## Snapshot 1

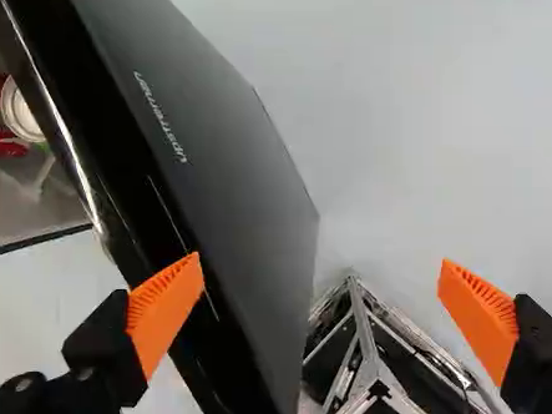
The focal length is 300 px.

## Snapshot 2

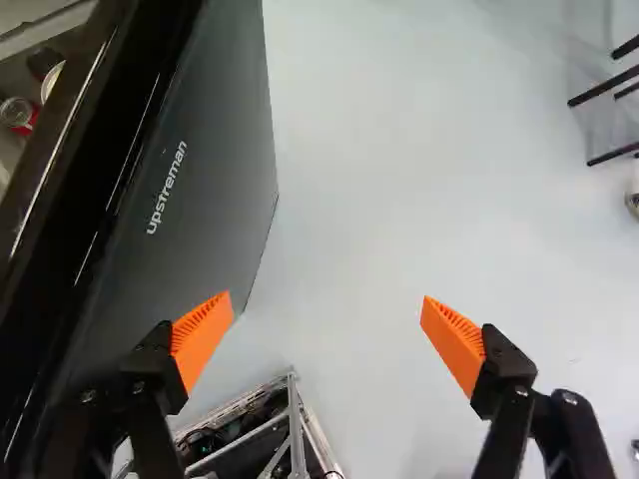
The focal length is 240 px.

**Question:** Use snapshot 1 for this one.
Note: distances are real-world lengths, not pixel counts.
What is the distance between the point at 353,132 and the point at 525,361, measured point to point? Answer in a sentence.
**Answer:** In the real scene, the point at 353,132 and the point at 525,361 are separated by 86.2 cm, point to point.

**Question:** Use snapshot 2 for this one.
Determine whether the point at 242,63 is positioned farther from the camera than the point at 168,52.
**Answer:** yes

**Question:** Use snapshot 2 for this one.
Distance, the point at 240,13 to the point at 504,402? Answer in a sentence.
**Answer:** Measured in 3D, the distance from the point at 240,13 to the point at 504,402 is 32.0 cm.

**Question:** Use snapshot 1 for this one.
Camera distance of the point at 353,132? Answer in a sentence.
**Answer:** The point at 353,132 appears at a camera distance of 89.7 cm.

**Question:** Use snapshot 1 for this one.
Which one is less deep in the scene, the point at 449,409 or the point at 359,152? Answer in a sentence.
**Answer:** Between the point at 449,409 and the point at 359,152, the one that comes first in depth is the point at 449,409.

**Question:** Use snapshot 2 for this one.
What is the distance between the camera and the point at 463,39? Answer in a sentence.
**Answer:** The estimated depth of the point at 463,39 from the camera is 115.4 cm.

